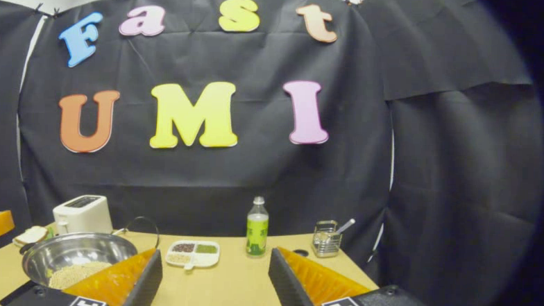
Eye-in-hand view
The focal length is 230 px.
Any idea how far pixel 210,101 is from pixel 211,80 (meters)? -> 0.110 m
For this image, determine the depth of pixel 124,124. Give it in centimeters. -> 77.5 cm
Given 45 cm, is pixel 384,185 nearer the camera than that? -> no
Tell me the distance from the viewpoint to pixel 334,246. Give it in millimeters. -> 618 mm
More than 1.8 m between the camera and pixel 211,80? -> no
